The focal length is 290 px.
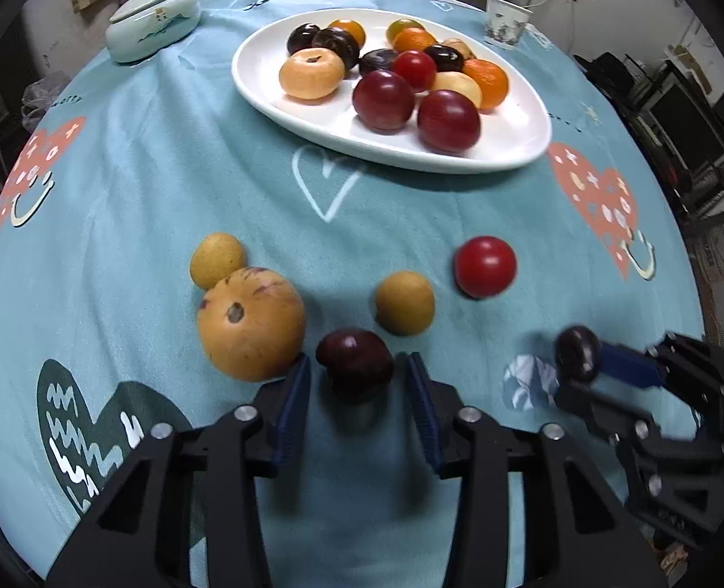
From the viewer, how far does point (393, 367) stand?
0.387 ft

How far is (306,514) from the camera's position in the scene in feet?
0.328

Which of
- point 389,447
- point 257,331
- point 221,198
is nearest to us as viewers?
point 257,331

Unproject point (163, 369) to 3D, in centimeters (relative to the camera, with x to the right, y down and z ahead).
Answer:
(-9.2, 3.6, 10.9)

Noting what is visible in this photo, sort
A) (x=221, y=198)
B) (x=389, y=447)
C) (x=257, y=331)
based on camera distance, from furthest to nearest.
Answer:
1. (x=221, y=198)
2. (x=389, y=447)
3. (x=257, y=331)

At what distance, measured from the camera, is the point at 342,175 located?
5.73 inches

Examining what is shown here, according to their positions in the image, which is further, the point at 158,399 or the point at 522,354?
the point at 522,354

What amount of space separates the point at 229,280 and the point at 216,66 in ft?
0.746

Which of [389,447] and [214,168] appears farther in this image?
[214,168]

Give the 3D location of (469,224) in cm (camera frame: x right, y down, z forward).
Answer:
(6.0, -3.9, 15.1)

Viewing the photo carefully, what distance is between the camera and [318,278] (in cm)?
13.3

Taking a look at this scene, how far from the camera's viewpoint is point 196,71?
0.558 ft

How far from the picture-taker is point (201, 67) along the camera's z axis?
0.174 m

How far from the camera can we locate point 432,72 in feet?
0.467

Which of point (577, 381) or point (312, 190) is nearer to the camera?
point (577, 381)

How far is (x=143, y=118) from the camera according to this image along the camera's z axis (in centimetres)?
14.9

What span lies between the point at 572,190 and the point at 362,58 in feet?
0.651

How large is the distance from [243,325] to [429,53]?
0.212 meters

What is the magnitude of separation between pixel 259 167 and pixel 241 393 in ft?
0.390

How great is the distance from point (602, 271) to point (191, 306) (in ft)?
0.897

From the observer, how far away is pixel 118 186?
0.428 ft

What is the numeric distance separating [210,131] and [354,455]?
0.662ft

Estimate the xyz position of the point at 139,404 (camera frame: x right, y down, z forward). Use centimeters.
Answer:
(-10.5, 5.3, 9.9)
